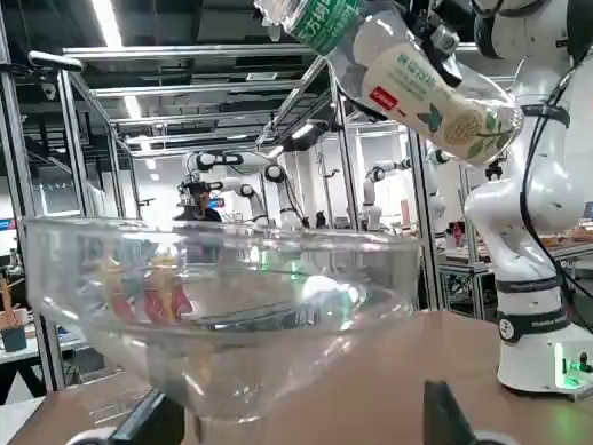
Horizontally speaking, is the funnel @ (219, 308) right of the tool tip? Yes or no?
no
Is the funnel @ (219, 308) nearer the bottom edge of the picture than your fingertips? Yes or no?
no
